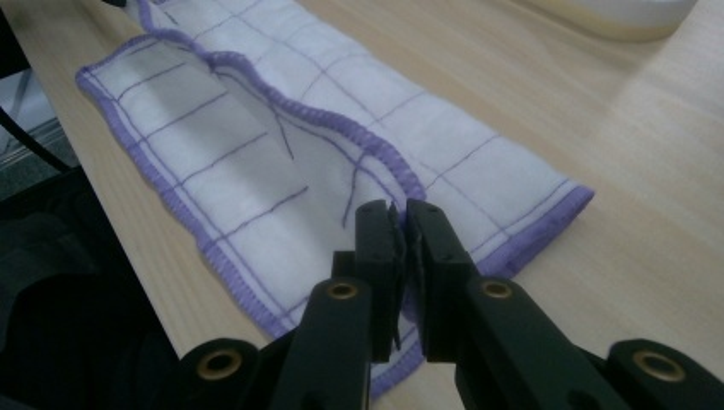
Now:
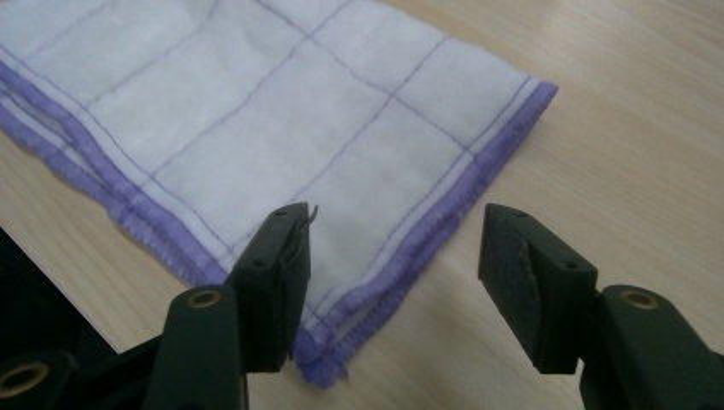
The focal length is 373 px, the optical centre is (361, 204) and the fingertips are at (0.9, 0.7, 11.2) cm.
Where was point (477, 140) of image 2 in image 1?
[513, 224]
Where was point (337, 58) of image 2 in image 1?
[399, 141]
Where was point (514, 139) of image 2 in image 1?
[549, 230]
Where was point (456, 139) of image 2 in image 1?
[493, 219]
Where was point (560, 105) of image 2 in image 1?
[601, 207]
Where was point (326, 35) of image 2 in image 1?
[393, 121]
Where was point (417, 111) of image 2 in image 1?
[460, 191]
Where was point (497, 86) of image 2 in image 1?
[537, 182]
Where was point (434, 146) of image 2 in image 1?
[472, 220]
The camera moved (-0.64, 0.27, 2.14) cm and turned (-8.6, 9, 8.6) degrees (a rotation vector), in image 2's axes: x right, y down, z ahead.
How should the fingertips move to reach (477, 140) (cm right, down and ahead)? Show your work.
Same point in image 1: (513, 224)
Lens distortion: small
With the camera's turn undone = (513, 224) rotated by (8.6, -9, -8.6) degrees = (446, 151)
Parallax in x = 446 − 477 = -31 px
Pixels from centre = 446 − 361 = 85 px
Depth = (focal length × move right − pixels from centre × move ahead) ÷ parallax = (373 × (-0.64) − 85 × 2.14) ÷ (-31) = (-238.72 − 181.9) ÷ (-31) = -420.62 ÷ (-31) = 13.6 cm
Right of the camera = (x − centre x) × depth ÷ focal length = (477 − 361) × 13.6 ÷ 373 = 4.2 cm
Down from the camera = (y − centre y) × depth ÷ focal length = (140 − 204) × 13.6 ÷ 373 = -2.3 cm
Offset = (right, down, depth) − fingertips = (4.2, -2.3, 13.6) − (0.9, 0.7, 11.2) = (3.3, -3.0, 2.4) cm
Between the fingers? no
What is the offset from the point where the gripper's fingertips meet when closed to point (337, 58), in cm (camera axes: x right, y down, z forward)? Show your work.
Same point in image 1: (399, 141)
Lens distortion: small
With the camera's turn undone = (399, 141) rotated by (8.6, -9, -8.6) degrees = (326, 81)
Parallax in y = 81 − 58 = 23 px
Pixels from centre = 81 − 204 = -123 px
Depth = (focal length × move down − pixels from centre × move ahead) ÷ parallax = (373 × 0.27 − (-123) × 2.14) ÷ 23 = (100.71 − (-263.22)) ÷ 23 = 363.93 ÷ 23 = 15.8 cm
Right of the camera = (x − centre x) × depth ÷ focal length = (337 − 361) × 15.8 ÷ 373 = -1.0 cm
Down from the camera = (y − centre y) × depth ÷ focal length = (58 − 204) × 15.8 ÷ 373 = -6.2 cm
Offset = (right, down, depth) − fingertips = (-1.0, -6.2, 15.8) − (0.9, 0.7, 11.2) = (-1.9, -6.9, 4.6) cm
Between the fingers? no
